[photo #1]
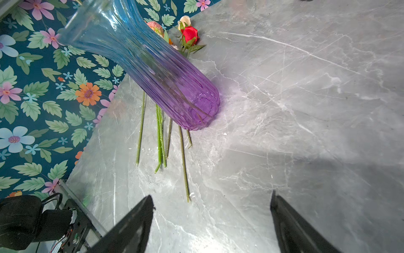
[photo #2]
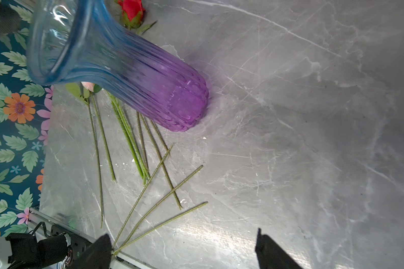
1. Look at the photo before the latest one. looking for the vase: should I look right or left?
Left
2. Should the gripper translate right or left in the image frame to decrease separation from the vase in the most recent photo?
Left
